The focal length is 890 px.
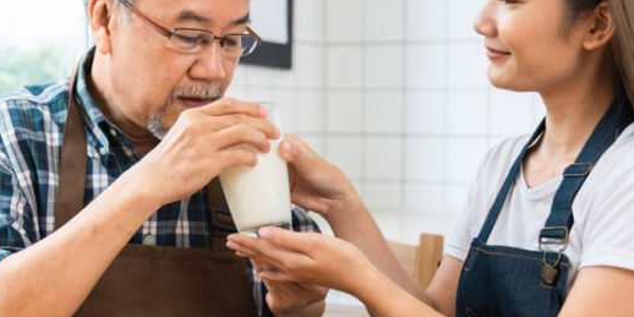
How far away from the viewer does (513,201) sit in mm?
1346

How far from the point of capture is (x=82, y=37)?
2215mm

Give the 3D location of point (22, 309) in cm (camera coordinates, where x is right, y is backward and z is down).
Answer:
(-36, -110, 18)

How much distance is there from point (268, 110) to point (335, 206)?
0.29 m

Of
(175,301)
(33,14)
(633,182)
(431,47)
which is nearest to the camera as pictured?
(633,182)

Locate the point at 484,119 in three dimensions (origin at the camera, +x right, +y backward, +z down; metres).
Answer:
(0.56, -2.95, -0.13)

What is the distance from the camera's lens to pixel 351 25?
3.16 meters

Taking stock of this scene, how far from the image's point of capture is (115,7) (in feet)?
4.49

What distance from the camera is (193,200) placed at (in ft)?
4.73

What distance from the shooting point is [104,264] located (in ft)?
3.68

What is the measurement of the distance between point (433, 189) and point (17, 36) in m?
1.52

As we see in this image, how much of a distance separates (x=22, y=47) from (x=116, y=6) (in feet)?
2.69

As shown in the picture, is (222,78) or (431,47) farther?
(431,47)

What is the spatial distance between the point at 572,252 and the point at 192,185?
516 mm

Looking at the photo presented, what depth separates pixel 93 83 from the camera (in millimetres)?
1468

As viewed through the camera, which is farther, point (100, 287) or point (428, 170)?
point (428, 170)

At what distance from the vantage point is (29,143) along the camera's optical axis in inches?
52.6

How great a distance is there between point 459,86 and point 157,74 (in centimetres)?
179

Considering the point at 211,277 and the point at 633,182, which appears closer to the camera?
the point at 633,182

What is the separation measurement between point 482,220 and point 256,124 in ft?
1.50

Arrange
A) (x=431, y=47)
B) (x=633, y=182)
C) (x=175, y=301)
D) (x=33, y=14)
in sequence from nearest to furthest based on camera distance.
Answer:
(x=633, y=182) < (x=175, y=301) < (x=33, y=14) < (x=431, y=47)

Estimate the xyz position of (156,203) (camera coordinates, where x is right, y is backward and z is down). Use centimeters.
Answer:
(-21, -114, 6)

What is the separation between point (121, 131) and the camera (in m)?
1.41
